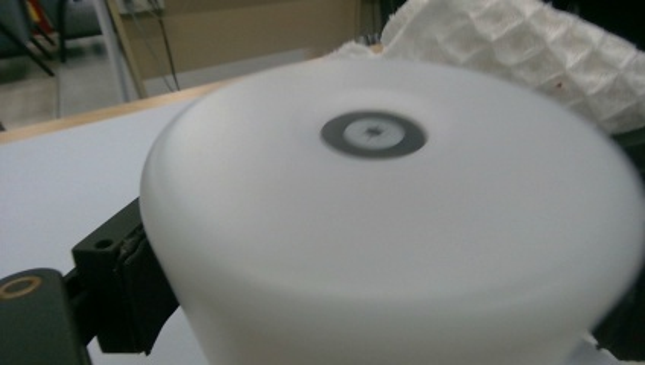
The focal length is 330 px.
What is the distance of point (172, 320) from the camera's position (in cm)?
16.1

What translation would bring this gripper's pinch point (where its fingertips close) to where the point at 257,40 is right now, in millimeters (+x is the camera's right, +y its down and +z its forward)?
(-313, -686, 1465)

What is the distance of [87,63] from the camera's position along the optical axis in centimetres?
280.3

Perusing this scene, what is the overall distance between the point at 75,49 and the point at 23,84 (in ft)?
3.08

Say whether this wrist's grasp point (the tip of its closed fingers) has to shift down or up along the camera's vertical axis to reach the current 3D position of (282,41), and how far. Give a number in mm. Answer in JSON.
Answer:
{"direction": "up", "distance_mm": 707}

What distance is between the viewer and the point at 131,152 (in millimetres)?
285

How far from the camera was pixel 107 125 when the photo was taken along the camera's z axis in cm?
32.7

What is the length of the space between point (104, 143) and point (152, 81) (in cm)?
136.5

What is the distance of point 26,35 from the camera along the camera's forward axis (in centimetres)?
255.8

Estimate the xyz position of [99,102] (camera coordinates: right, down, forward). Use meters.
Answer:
(-1.425, -0.510, 2.106)

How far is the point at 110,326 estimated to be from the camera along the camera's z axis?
2.77 inches

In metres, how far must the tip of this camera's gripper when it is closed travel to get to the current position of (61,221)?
0.21

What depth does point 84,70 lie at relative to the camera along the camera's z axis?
8.633 ft

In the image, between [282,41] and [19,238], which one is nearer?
[19,238]

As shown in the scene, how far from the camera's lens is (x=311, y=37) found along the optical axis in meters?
1.71

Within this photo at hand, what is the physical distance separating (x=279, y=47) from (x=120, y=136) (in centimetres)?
148.5

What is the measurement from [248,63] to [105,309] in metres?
1.68

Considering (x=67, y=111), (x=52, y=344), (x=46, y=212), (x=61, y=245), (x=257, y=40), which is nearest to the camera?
(x=52, y=344)

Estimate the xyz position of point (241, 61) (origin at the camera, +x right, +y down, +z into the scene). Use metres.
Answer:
(-0.386, -0.581, 1.590)

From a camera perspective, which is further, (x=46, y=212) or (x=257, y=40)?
(x=257, y=40)

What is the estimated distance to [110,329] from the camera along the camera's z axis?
7.1 cm

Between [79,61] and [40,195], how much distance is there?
3.38 m

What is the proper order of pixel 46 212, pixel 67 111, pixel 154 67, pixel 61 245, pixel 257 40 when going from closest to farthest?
1. pixel 61 245
2. pixel 46 212
3. pixel 154 67
4. pixel 257 40
5. pixel 67 111

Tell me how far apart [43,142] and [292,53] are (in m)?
1.54

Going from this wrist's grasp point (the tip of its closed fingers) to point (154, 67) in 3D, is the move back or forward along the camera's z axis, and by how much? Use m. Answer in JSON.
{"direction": "forward", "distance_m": 1.305}

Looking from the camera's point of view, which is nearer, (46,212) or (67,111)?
(46,212)

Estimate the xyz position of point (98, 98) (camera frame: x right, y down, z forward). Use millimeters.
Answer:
(-1478, -556, 2169)
